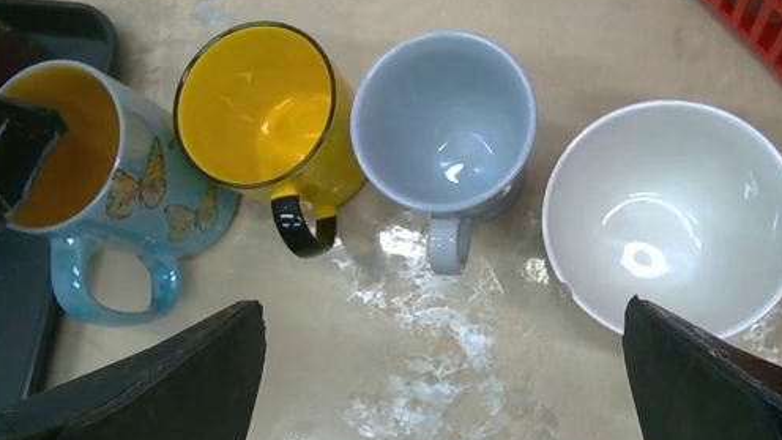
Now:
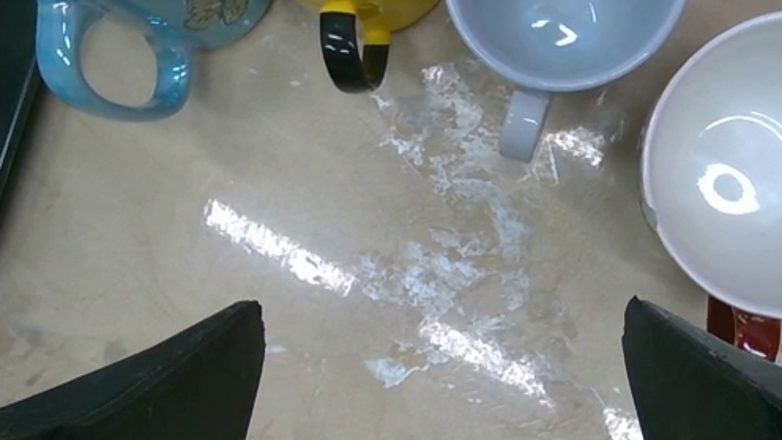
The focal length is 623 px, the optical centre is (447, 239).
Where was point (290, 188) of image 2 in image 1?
[279, 356]
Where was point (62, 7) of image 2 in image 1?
[69, 242]
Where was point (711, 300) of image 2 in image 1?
hidden
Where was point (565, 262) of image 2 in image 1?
[528, 359]
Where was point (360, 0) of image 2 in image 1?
[300, 183]
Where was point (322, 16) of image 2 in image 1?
[273, 202]
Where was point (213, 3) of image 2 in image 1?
[189, 216]
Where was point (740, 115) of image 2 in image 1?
[628, 199]
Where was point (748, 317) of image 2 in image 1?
hidden
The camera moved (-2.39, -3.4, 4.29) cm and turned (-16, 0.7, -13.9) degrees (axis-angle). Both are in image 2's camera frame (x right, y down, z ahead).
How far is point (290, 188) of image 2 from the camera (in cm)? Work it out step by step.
Same point in image 1: (279, 356)
Lens distortion: small
Corrected for the turn = (279, 356) rotated by (16, -0.7, 13.9) degrees = (269, 138)
Disparity in y = 138 - 188 = -50 px
Pixels from centre = 138 - 239 = -101 px
Depth = (focal length * move down - pixels from centre * move ahead) / disparity = (623 * (-3.4) - (-101) * 4.29) / (-50) = (-2118.2 - (-433.29)) / (-50) = -1684.91 / (-50) = 33.7 cm
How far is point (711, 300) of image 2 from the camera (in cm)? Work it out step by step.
Same point in image 1: hidden, so can't triangulate
Depth by eye ≈ 26.9 cm
